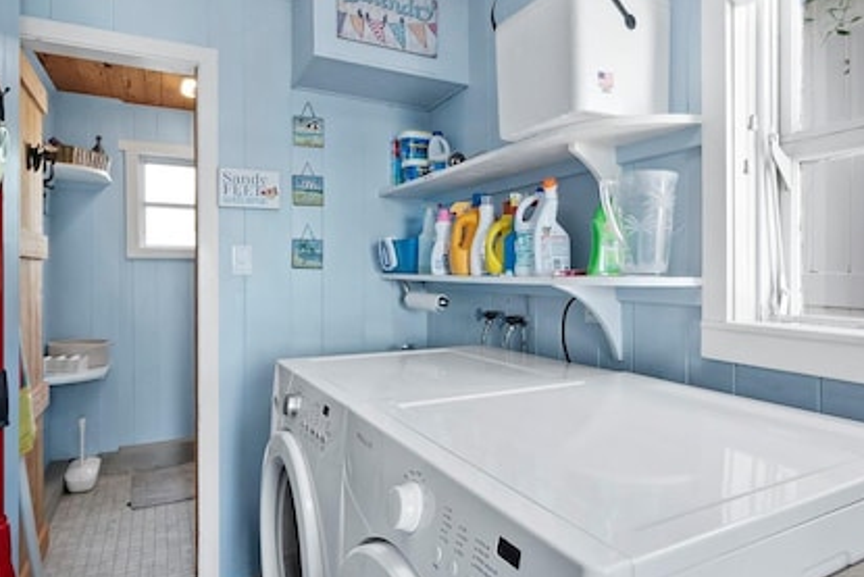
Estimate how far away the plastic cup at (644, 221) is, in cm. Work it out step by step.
Endpoints: (649, 168), (639, 274)
Real size ≈ 25.9 cm
Apparent size = √((649 - 639)² + (274 - 168)²) = 106 px
Focal length ≈ 600 px
Depth = focal length × real size / apparent size = 600 × 25.9 / 106 = 146.6 cm
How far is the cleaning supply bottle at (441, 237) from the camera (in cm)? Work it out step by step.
Endpoints: (443, 207), (438, 276)
Real size ≈ 24.2 cm
Apparent size = √((443 - 438)² + (276 - 207)²) = 69 px
Depth = focal length × real size / apparent size = 600 × 24.2 / 69 = 210.4 cm
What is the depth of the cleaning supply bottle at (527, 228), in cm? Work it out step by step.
Endpoints: (529, 192), (522, 276)
Real size ≈ 22.9 cm
Apparent size = √((529 - 522)² + (276 - 192)²) = 84 px
Depth = focal length × real size / apparent size = 600 × 22.9 / 84 = 163.6 cm
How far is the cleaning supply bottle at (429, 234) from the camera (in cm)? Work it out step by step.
Endpoints: (430, 203), (422, 274)
Real size ≈ 27.8 cm
Apparent size = √((430 - 422)² + (274 - 203)²) = 71 px
Depth = focal length × real size / apparent size = 600 × 27.8 / 71 = 234.9 cm
